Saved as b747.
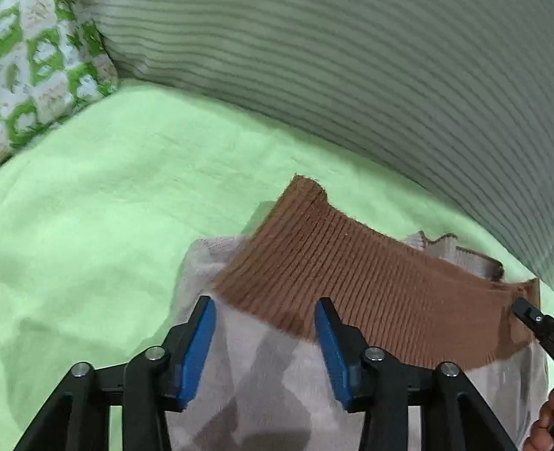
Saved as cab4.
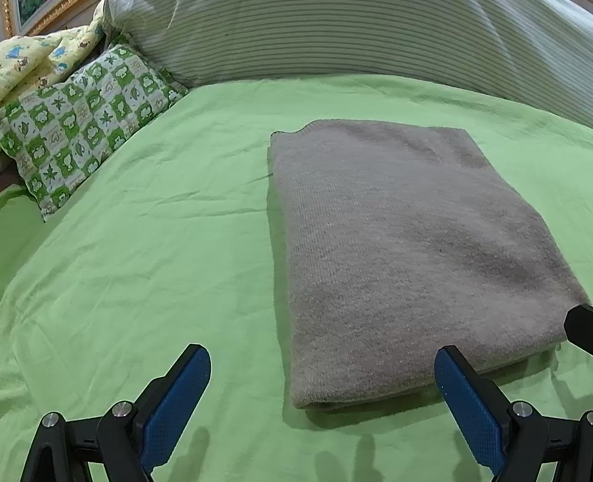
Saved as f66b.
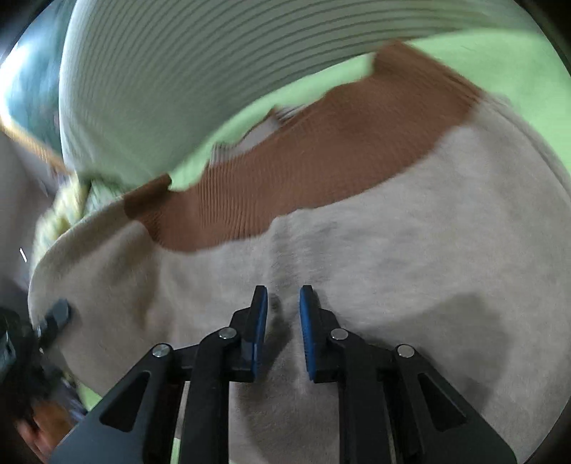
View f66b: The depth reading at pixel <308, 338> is 8.1 cm.
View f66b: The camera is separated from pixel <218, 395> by 5.0 cm.
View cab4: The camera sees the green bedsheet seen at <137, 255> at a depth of 27.6 cm.
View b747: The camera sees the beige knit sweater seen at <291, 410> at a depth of 10.2 cm.
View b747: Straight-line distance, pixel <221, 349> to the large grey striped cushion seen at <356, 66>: 19.5 cm.
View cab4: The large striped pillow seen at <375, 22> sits 36.7 cm from the camera.
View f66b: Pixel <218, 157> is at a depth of 22.4 cm.
